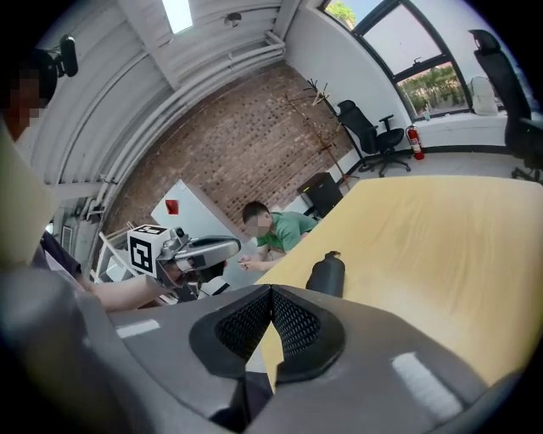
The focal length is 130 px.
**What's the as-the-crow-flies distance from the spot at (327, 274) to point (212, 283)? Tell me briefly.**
230cm or so.

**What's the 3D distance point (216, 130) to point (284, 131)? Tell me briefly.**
It comes to 103cm.

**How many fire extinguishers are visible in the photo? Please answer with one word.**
One

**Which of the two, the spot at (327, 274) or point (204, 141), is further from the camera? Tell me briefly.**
My answer is point (204, 141).

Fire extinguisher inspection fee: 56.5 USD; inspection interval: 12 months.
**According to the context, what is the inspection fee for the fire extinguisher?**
The inspection fee for the fire extinguisher is 56.5 USD.

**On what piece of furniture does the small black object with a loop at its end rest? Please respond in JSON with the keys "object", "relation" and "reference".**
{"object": "small black object", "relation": "on", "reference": "table"}

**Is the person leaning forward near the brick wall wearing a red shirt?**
No, it is green.

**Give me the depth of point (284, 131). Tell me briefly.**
That's 178cm.

